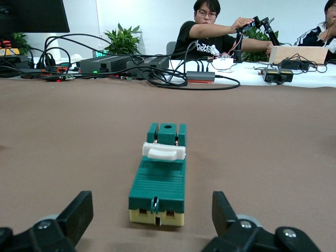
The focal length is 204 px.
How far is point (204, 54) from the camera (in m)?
1.620
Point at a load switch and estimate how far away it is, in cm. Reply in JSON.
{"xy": [159, 181], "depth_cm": 16.9}
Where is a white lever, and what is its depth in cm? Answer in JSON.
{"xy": [164, 152], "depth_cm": 17.4}
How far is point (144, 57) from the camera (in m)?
0.803
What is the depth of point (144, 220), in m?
0.162
